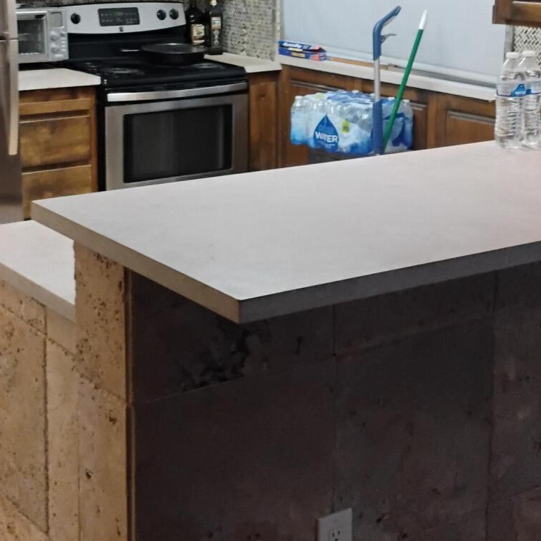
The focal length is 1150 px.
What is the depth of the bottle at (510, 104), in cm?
261.2
